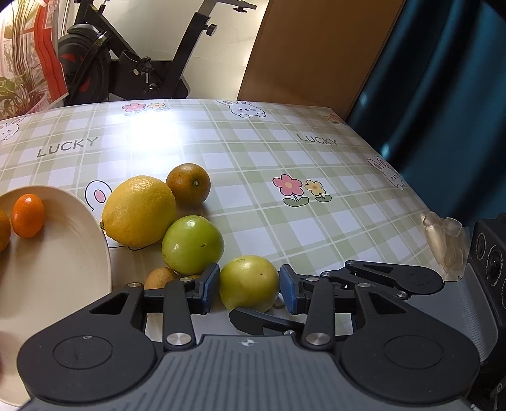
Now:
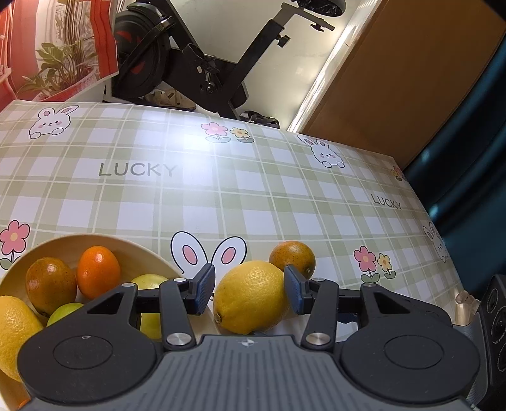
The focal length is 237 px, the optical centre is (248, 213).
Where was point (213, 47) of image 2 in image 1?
[152, 52]
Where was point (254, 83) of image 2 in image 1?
[194, 76]
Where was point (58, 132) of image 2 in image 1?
[9, 137]
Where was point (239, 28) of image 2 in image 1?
[173, 28]
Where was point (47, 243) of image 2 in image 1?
out of view
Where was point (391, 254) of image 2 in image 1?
[323, 181]
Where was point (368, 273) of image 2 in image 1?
[293, 197]
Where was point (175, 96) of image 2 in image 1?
hidden
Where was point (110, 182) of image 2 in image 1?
[45, 160]
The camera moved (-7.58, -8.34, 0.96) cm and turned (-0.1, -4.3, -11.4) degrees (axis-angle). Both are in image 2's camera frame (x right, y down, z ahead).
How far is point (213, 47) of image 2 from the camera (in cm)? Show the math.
In image 1: (152, 52)
Lens distortion: too large to triangulate
Depth by eye ≈ 97.4 cm
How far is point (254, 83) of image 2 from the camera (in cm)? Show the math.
In image 1: (194, 76)
Lens distortion: too large to triangulate
Depth by eye ≈ 105.6 cm
